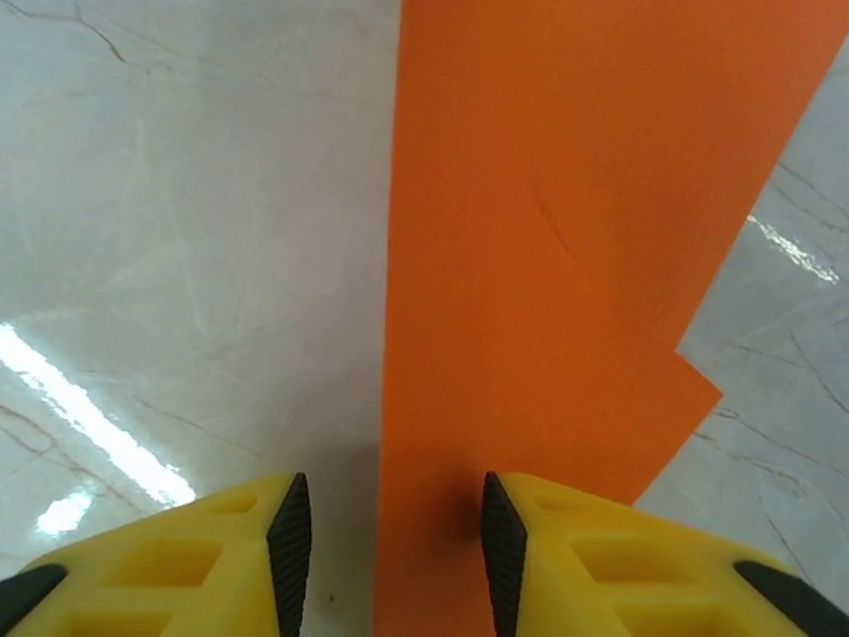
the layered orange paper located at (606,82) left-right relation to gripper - Right
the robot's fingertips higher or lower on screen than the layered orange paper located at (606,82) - Lower
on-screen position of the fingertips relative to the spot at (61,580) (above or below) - Above
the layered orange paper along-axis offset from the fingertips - 4.5 centimetres
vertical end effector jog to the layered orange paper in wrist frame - Up: 5.9 centimetres
